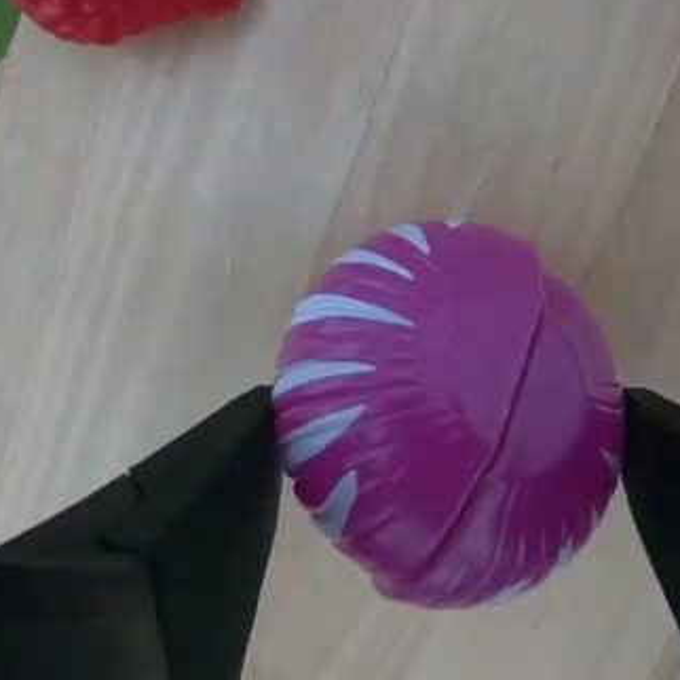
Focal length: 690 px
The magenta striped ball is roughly five centimetres across.
